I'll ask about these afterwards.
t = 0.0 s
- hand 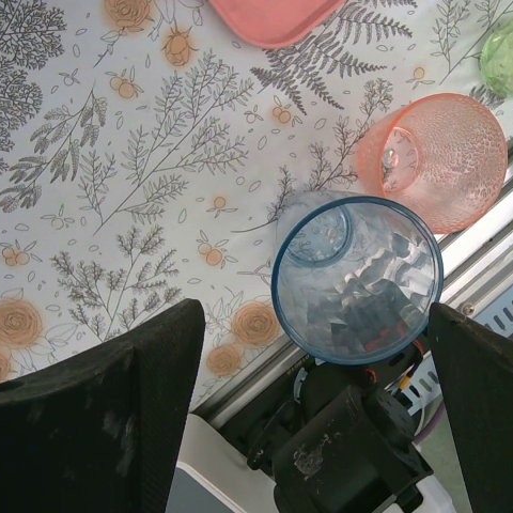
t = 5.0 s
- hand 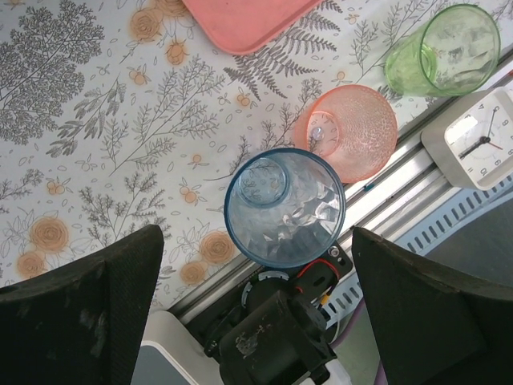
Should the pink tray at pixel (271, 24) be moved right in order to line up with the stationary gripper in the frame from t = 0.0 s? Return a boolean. True
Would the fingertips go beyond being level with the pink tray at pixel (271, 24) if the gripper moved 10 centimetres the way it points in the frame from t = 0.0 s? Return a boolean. False
